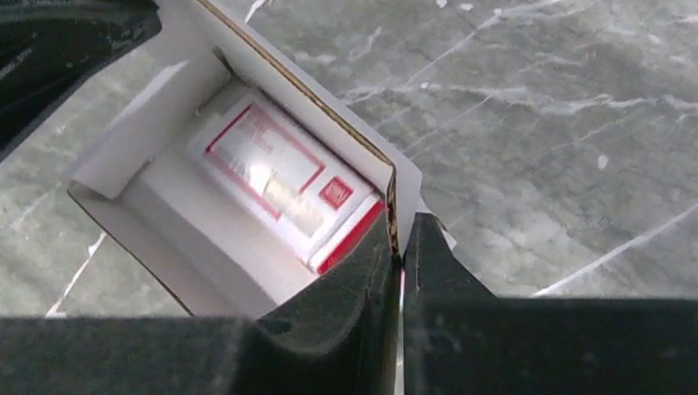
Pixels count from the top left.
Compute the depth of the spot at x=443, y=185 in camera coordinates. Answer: 23.2cm
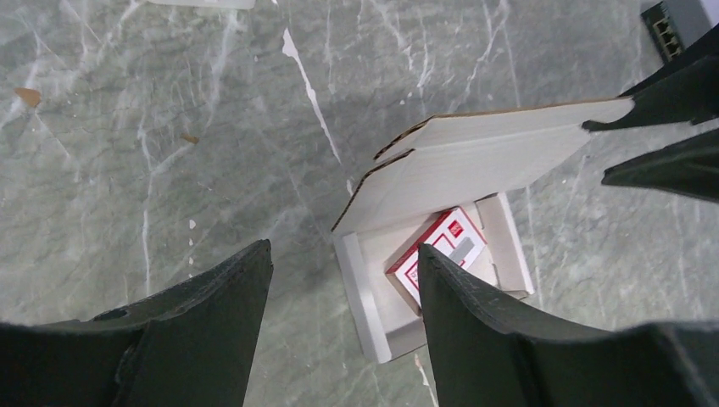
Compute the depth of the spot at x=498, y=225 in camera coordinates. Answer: 27.7cm
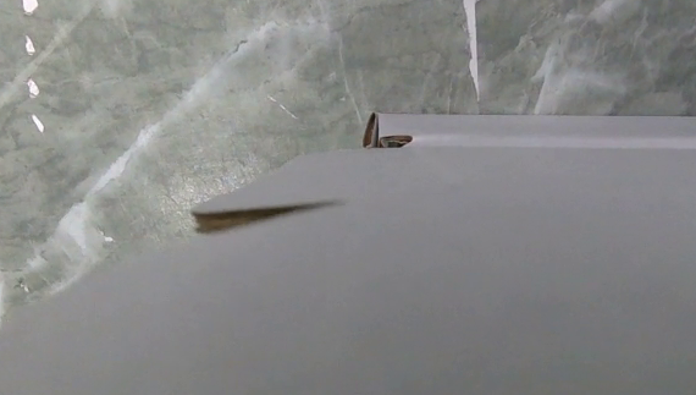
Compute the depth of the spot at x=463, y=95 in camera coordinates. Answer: 13.1cm
